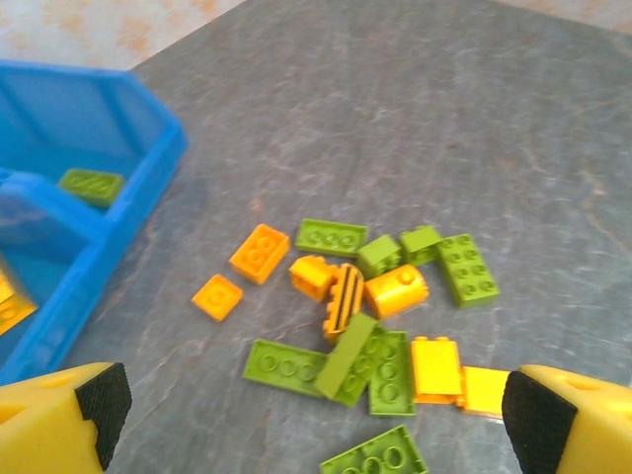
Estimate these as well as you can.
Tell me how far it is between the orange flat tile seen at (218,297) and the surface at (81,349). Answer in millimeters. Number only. 126
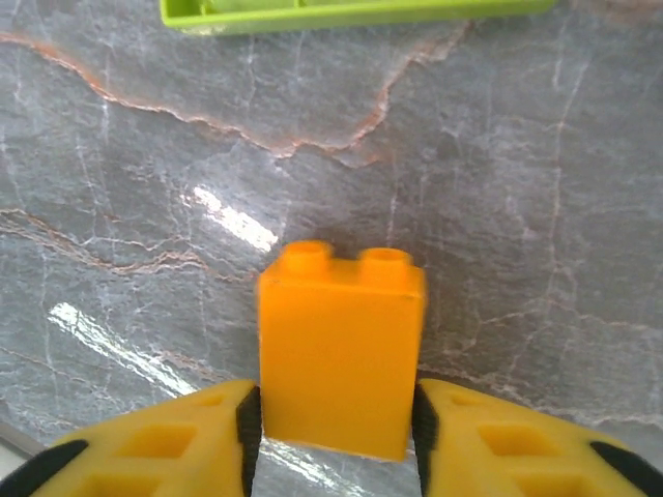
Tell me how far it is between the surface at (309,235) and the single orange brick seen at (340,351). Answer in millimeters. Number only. 26
